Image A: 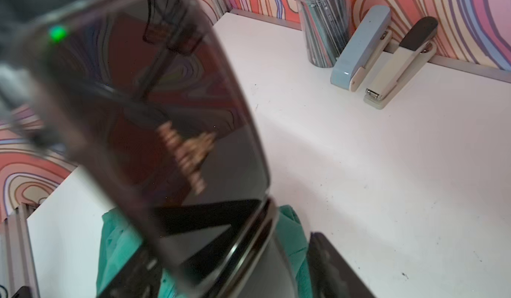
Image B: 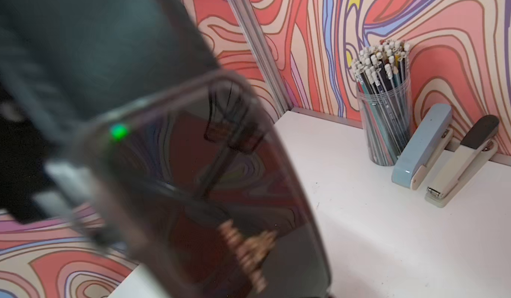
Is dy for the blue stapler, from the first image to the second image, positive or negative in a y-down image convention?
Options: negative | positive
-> positive
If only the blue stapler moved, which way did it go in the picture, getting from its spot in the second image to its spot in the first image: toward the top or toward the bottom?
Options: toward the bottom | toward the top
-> toward the top
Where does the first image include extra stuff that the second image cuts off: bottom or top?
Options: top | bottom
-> bottom
